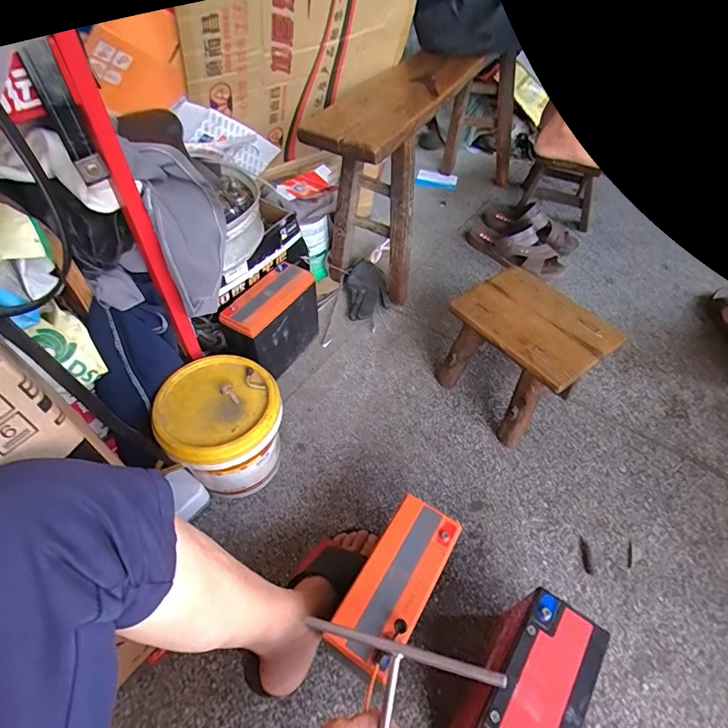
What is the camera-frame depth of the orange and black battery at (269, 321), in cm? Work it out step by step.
Opposite edges: (229, 352), (310, 271)
Real size across the view: about 21.8 cm
Apparent size = sqrt((310 - 229)^2 + (352 - 271)^2) = 115 px
Focal length: about 430 px
Depth = focal length * real size / apparent size = 430 * 21.8 / 115 = 81.5 cm
